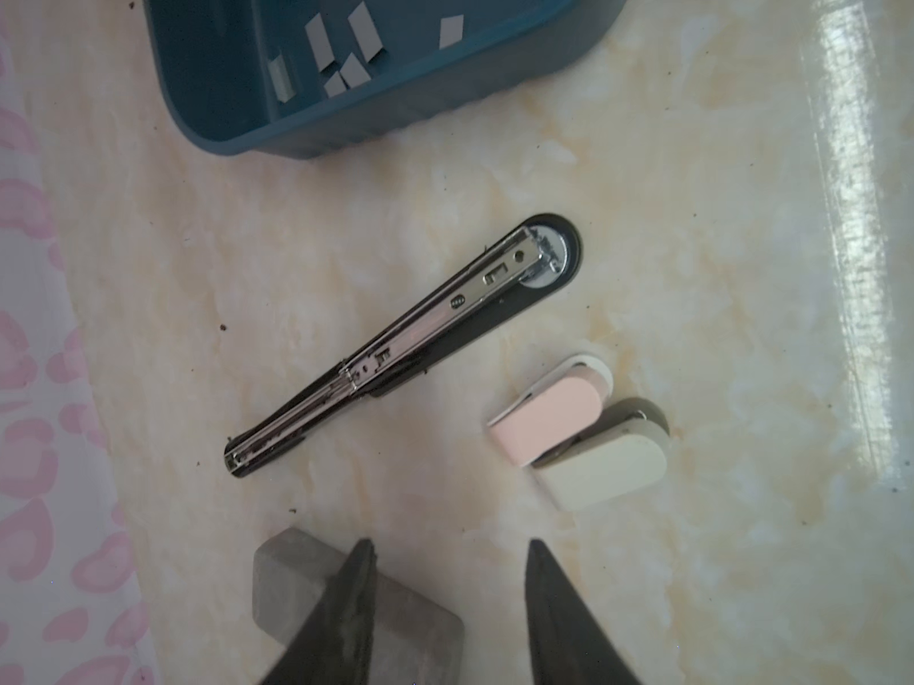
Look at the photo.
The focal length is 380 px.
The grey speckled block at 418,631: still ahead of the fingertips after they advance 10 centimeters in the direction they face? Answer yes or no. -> no
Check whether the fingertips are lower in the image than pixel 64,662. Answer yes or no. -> No.
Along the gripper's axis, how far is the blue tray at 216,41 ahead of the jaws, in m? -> The blue tray at 216,41 is 0.217 meters ahead.
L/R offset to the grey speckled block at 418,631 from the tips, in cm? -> 1.6 centimeters left, more or less.
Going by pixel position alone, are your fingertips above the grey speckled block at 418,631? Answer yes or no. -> Yes.
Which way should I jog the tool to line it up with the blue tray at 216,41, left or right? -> Hmm, left.
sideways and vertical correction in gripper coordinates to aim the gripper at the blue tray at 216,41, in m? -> It's 0.133 meters left and 0.135 meters up in the gripper's frame.
